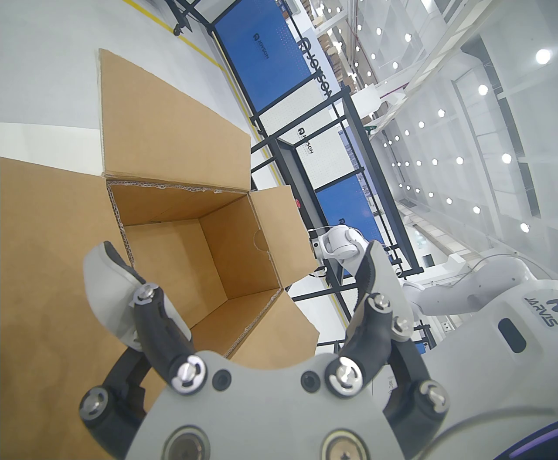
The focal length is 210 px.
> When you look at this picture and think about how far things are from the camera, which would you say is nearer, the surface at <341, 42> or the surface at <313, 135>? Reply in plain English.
Closer: the surface at <313, 135>
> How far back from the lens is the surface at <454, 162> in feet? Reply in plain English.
Somewhere near 14.4 ft.
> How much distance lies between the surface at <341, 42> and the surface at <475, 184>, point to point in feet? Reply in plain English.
Best guess: 13.4 ft.
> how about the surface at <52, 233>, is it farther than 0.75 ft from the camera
No
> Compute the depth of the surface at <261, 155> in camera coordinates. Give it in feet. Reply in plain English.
Looks like 9.5 ft.
